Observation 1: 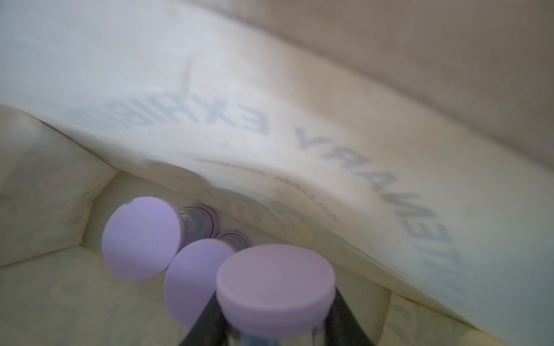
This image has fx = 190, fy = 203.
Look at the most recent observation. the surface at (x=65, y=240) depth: 6.7 inches
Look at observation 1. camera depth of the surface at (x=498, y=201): 1.6 inches
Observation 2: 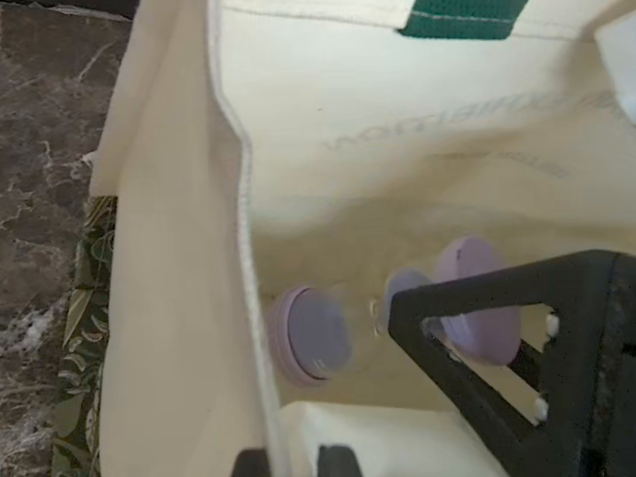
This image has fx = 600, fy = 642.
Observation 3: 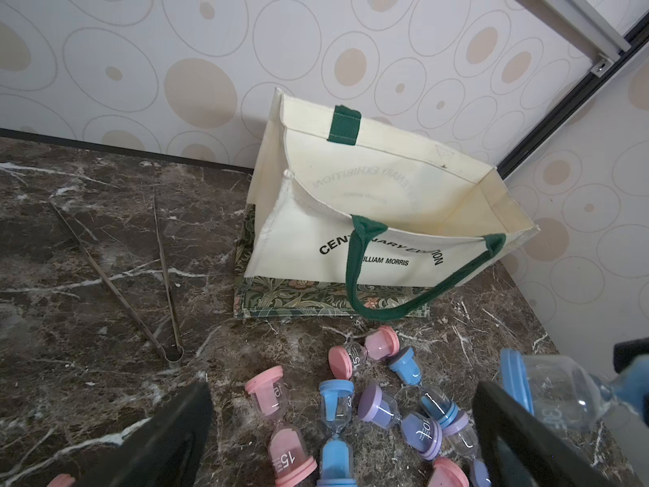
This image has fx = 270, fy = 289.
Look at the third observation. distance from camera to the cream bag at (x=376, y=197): 16.9 inches
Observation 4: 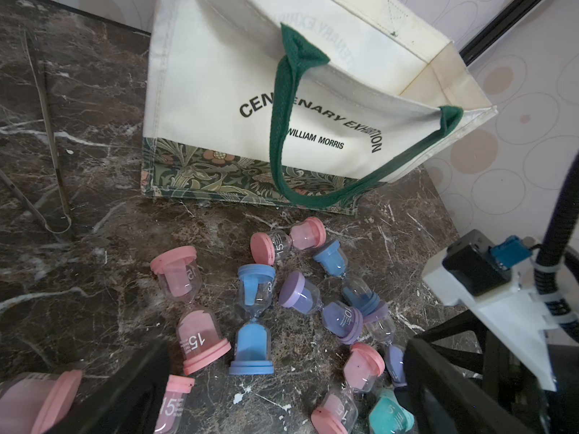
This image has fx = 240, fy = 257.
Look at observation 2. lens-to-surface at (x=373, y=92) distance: 7.6 inches
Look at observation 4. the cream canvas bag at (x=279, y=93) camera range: 6.4 inches
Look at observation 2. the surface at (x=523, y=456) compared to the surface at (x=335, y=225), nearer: the surface at (x=523, y=456)
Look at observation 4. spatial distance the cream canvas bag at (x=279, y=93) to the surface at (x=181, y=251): 6.3 inches
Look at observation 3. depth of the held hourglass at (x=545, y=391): 5.5 inches
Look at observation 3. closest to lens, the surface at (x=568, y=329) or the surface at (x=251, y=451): the surface at (x=251, y=451)
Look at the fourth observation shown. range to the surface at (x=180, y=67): 6.7 inches
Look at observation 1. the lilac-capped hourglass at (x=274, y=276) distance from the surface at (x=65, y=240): 8.3 inches
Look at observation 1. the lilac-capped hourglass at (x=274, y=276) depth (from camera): 2.6 inches
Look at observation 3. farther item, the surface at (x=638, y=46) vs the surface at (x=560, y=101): the surface at (x=560, y=101)
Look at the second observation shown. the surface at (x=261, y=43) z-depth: 6.1 inches
